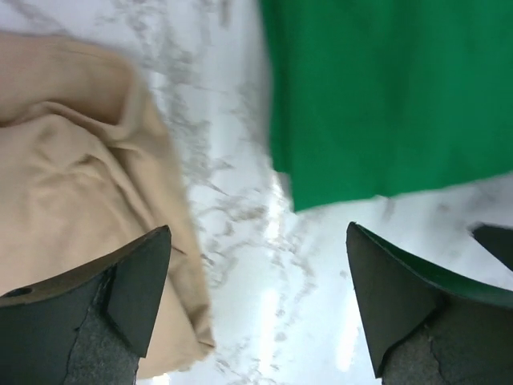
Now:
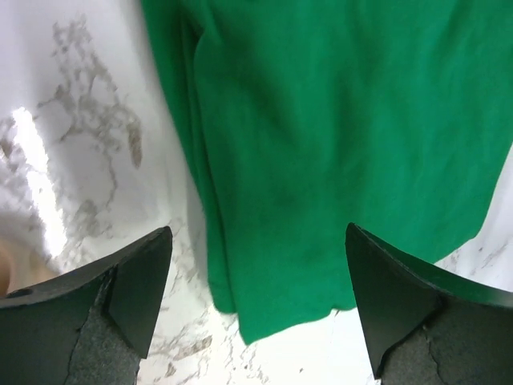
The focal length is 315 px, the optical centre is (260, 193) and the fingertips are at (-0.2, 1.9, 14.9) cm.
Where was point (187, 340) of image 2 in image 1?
[245, 204]
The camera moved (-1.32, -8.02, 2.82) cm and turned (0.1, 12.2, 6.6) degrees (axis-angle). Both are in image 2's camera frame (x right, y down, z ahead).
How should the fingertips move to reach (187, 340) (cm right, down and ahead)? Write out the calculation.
Same point in image 1: (245, 204)
Lens distortion: small
With the camera's turn undone = (245, 204) rotated by (-0.1, -12.2, -6.6) degrees = (178, 211)
Shift in y = 211 - 340 = -129 px
Pixels from centre = 211 - 193 = 18 px
Depth = (focal length * move down - pixels from centre * move ahead) / shift = (315 * (-8.02) - 18 * 2.82) / (-129) = (-2526.3 - 50.76) / (-129) = -2577.06 / (-129) = 20.0 cm
Right of the camera = (x - centre x) * depth / focal length = (187 - 260) * 20.0 / 315 = -4.6 cm
Down from the camera = (y - centre y) * depth / focal length = (340 - 193) * 20.0 / 315 = 9.3 cm
From the fingertips = (right, down, depth) - fingertips = (-4.6, 9.3, 20.0) - (-0.2, 1.9, 14.9) = (-4.4, 7.4, 5.1) cm
If I closed now, would that point be between the fingertips? no
